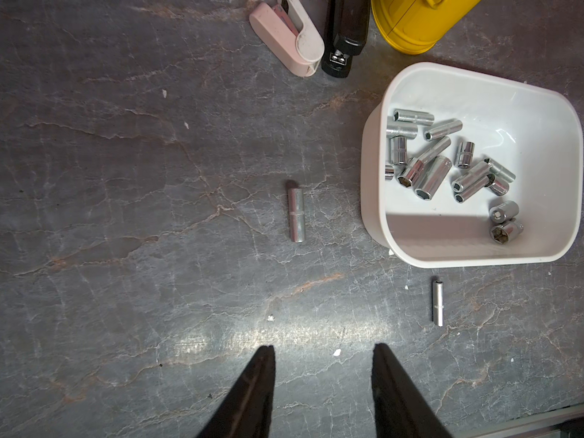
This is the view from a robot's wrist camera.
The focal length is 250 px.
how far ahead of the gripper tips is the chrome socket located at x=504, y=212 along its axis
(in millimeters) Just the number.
209
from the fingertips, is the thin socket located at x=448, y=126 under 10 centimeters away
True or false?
false
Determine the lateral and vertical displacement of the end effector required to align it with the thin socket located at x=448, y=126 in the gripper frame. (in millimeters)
right 145, up 47
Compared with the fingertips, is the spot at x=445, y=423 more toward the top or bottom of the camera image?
bottom
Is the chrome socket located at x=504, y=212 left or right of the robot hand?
right
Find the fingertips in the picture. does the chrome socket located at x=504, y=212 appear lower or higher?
higher
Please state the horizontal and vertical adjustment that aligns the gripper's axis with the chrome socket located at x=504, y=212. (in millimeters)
right 223, down 43
